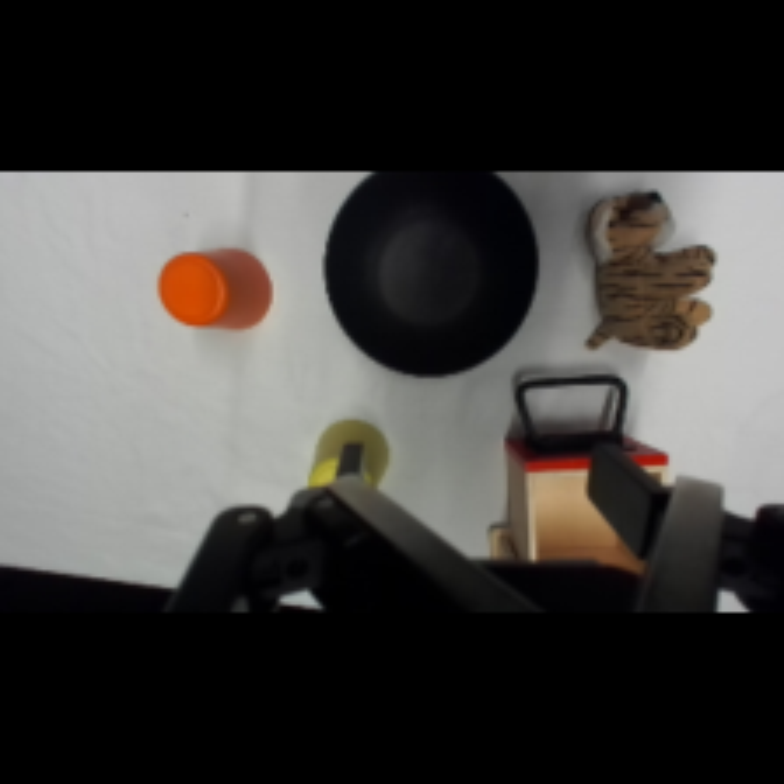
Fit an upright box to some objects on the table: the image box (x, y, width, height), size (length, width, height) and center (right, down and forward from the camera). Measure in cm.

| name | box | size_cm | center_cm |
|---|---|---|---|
| orange cup | [158, 248, 115, 81] | [6.9, 6.5, 8.4] | [-14.8, -8.9, 38.1] |
| tiger plush toy | [588, 192, 130, 158] | [13.2, 8.6, 6.0] | [22.3, -10.6, 37.6] |
| black bowl | [326, 172, 213, 206] | [17.3, 17.3, 5.4] | [3.3, -10.7, 38.6] |

